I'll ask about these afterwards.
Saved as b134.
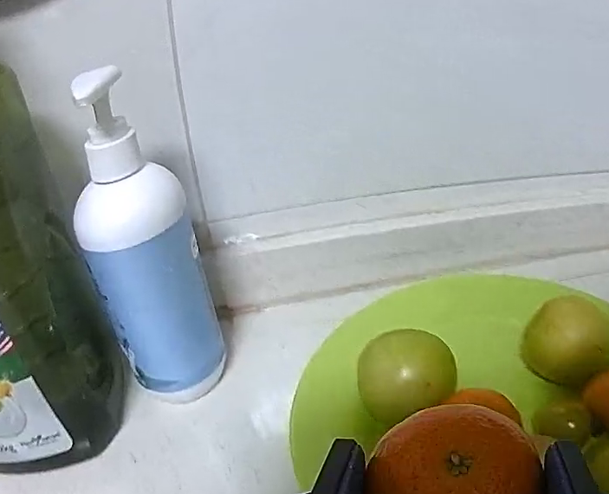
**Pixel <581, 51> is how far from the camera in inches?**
12.1 inches

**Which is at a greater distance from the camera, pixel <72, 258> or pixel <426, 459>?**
pixel <72, 258>

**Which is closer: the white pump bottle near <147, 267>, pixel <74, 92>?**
pixel <74, 92>

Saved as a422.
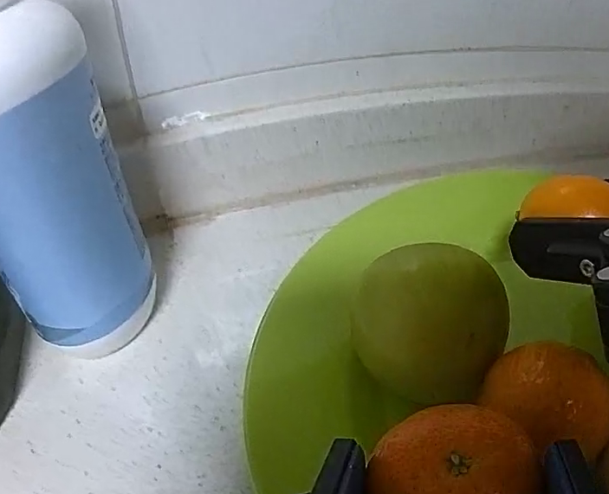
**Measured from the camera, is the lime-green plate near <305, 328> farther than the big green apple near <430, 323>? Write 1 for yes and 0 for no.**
1

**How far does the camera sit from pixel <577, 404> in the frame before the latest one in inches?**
8.9 inches

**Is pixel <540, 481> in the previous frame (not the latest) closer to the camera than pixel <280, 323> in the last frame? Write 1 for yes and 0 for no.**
1

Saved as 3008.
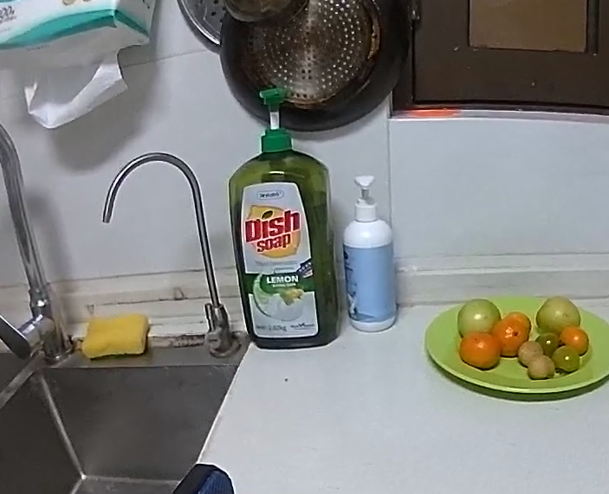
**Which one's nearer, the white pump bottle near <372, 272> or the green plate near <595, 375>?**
the green plate

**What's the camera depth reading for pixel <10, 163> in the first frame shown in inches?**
8.5 inches

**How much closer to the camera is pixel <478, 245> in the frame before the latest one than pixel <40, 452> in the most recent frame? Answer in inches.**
17.9 inches

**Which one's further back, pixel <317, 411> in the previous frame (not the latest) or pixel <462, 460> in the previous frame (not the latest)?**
pixel <317, 411> in the previous frame (not the latest)

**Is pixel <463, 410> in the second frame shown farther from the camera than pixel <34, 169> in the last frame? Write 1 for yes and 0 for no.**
0

